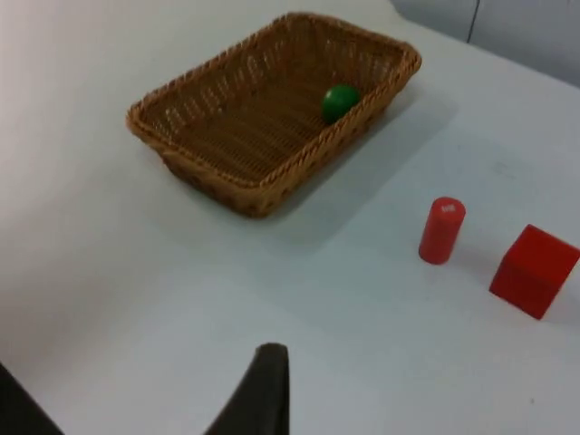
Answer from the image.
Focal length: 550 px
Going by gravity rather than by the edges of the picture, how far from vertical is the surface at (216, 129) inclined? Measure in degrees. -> ~90°
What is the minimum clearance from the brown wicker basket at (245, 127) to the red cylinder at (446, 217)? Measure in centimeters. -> ~12.0 centimetres
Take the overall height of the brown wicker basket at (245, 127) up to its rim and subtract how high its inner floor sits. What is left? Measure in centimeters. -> ~5.6 centimetres
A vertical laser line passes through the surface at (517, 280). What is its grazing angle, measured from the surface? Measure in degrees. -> ~2°
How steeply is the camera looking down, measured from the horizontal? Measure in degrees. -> ~47°
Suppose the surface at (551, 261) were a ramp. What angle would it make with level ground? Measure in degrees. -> ~1°
